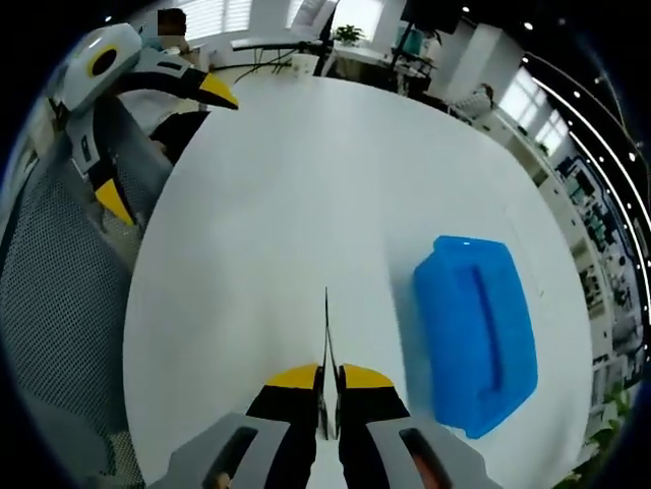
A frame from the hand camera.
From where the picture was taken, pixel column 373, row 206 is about 23.3 cm away.
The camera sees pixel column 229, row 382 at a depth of 12.8 cm.
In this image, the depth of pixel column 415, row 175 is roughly 28.4 cm.
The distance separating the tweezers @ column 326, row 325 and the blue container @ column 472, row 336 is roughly 15.9 cm.
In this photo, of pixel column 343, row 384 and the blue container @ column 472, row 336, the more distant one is the blue container @ column 472, row 336.
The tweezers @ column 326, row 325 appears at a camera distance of 16.4 cm.
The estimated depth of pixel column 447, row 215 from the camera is 25.8 cm.
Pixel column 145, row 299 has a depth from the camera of 13.7 cm.
